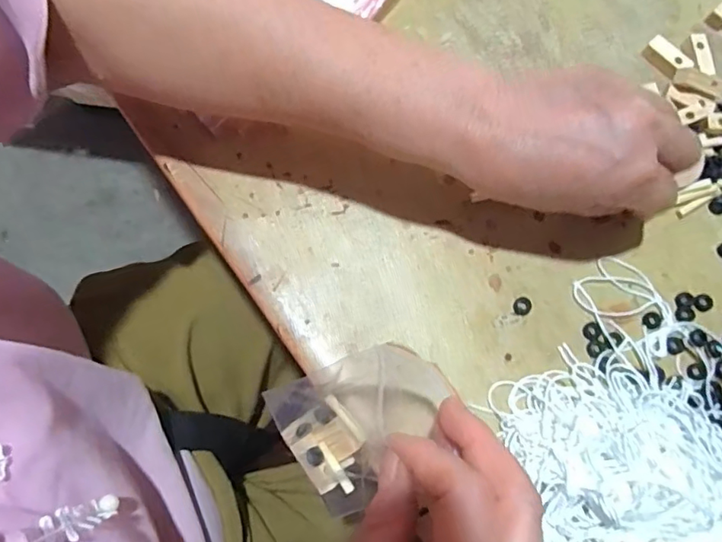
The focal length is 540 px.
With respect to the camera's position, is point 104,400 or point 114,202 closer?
point 104,400

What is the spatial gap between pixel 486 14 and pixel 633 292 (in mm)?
206

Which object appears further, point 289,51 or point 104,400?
point 104,400

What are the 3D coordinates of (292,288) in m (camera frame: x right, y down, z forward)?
(-0.039, 0.010, 0.311)

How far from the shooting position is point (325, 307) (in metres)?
0.309

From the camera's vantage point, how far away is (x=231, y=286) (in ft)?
1.457

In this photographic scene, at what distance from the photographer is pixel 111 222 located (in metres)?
1.122

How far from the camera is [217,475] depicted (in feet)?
1.344

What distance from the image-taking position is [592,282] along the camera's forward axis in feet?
1.028

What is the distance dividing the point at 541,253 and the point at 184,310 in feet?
0.910

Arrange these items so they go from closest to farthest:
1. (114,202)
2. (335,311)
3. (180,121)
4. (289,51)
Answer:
(289,51) → (335,311) → (180,121) → (114,202)

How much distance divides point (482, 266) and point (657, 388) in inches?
4.42

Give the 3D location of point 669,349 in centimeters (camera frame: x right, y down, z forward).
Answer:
(17.3, 4.4, 30.3)

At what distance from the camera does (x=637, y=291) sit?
1.026 ft

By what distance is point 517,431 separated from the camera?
11.31 inches

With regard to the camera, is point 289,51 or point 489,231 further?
point 489,231

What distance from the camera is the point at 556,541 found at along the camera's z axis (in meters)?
0.268

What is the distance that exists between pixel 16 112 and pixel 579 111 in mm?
273

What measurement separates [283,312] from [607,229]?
0.198 m

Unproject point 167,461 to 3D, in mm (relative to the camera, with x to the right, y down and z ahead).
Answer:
(-132, 131, 369)

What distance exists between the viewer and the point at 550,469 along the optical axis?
0.893ft

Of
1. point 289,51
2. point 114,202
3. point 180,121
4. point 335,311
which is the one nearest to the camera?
point 289,51

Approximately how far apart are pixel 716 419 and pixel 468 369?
128 millimetres
